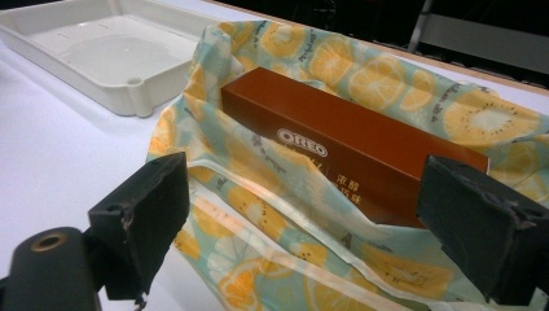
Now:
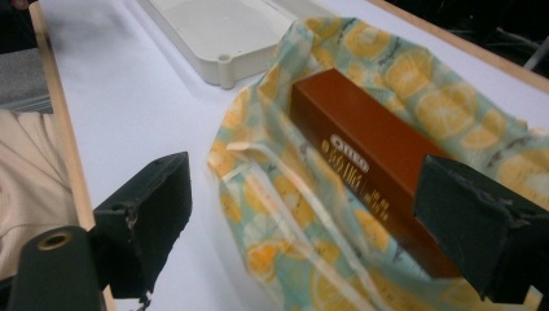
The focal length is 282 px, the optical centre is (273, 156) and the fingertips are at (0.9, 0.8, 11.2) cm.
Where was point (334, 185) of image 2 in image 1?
[305, 168]
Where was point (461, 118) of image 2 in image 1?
[393, 86]
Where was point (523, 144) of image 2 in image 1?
[455, 91]
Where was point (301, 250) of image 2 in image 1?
[283, 263]
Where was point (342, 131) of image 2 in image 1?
[291, 121]
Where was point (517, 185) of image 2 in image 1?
[464, 130]
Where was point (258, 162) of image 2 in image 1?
[202, 183]
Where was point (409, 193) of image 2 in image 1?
[382, 163]
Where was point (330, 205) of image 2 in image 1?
[305, 194]
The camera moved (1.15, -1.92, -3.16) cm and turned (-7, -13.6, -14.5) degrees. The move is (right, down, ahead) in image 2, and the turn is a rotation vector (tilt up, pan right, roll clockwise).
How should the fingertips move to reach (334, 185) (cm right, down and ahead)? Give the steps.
Match in image 1: (305, 168)
Lens distortion: small
Corrected for the turn = (305, 168) rotated by (7, 13.6, 14.5) degrees = (376, 150)
Shift in x = 376 - 334 = 42 px
Pixels from centre = 376 - 273 = 103 px
Depth = (focal length * move right - pixels from centre * move ahead) / shift = (282 * 1.15 - 103 * (-3.16)) / 42 = (324.3 - (-325.48)) / 42 = 649.78 / 42 = 15.5 cm
Right of the camera = (x - centre x) * depth / focal length = (334 - 273) * 15.5 / 282 = 3.4 cm
Down from the camera = (y - centre y) * depth / focal length = (185 - 156) * 15.5 / 282 = 1.6 cm
From the fingertips = (right, down, depth) - fingertips = (3.4, 1.6, 15.5) - (0.9, 0.8, 11.2) = (2.5, 0.8, 4.3) cm
Would closing now pinch that exact spot? no
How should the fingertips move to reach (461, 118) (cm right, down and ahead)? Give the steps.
Match in image 1: (393, 86)
Lens distortion: small
Corrected for the turn = (393, 86) rotated by (7, 13.6, 14.5) degrees = (511, 83)
Shift in x = 511 - 461 = 50 px
Pixels from centre = 511 - 273 = 238 px
Depth = (focal length * move right - pixels from centre * move ahead) / shift = (282 * 1.15 - 238 * (-3.16)) / 50 = (324.3 - (-752.08)) / 50 = 1076.38 / 50 = 21.5 cm
Right of the camera: about 14.5 cm
Down from the camera: about -2.9 cm
From the fingertips = (right, down, depth) - fingertips = (14.5, -2.9, 21.5) - (0.9, 0.8, 11.2) = (13.6, -3.7, 10.3) cm
Would closing now pinch that exact spot? no
